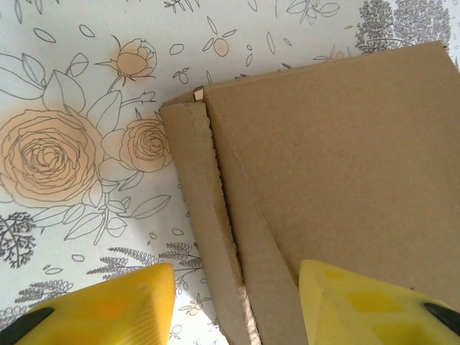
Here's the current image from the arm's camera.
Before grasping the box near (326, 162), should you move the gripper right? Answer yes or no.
Yes
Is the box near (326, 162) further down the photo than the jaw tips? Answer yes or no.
No
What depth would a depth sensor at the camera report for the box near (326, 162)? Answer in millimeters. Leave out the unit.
122
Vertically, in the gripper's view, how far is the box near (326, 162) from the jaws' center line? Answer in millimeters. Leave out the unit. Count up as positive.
23
